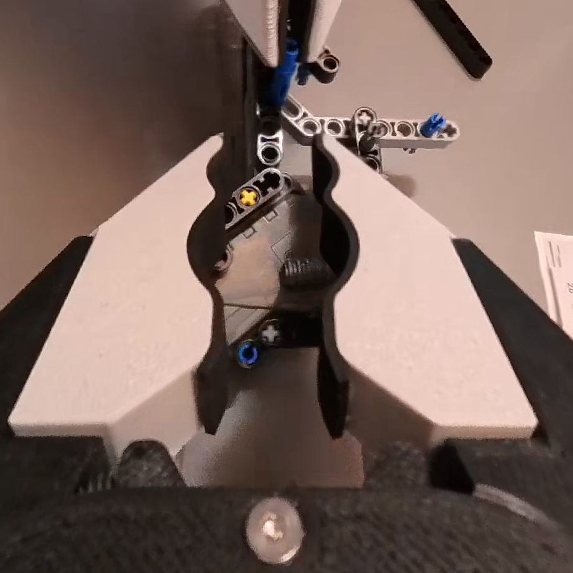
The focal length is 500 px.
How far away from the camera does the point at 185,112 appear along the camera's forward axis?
18.5 centimetres

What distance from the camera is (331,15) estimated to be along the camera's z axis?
0.356ft

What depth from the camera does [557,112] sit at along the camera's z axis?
0.684 feet

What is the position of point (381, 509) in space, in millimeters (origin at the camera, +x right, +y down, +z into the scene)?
(10, 22, 58)

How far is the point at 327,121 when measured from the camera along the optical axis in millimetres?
151

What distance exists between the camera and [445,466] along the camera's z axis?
7.0 cm

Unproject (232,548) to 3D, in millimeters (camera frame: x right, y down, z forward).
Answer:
(-5, 24, 55)

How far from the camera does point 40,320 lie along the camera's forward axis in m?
0.078

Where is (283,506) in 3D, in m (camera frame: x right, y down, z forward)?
(-0.001, 0.022, 0.058)

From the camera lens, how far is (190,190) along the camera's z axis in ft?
0.339

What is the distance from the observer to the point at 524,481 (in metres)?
0.064

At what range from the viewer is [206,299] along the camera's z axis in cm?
8.2
